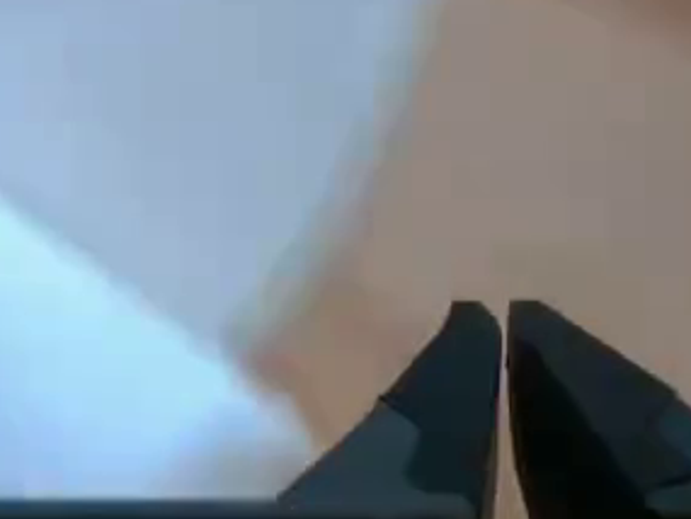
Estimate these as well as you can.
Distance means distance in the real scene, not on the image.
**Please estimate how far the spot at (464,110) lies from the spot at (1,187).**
about 5.0 in

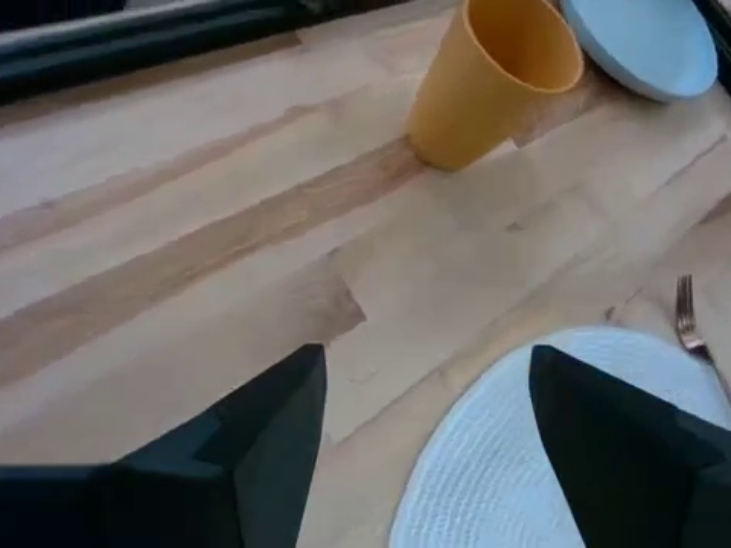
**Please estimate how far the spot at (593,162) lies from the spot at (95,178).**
about 14.5 in

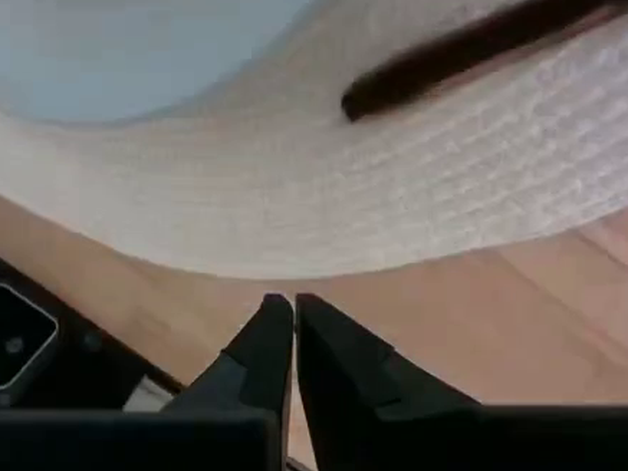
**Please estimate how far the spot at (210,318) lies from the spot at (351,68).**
about 4.9 in

